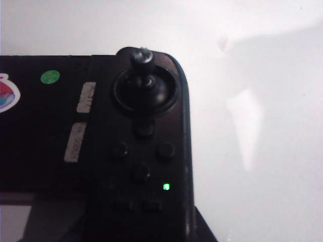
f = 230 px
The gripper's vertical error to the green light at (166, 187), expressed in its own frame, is 1.9cm up.
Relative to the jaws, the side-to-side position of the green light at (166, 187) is 1.0cm to the right.
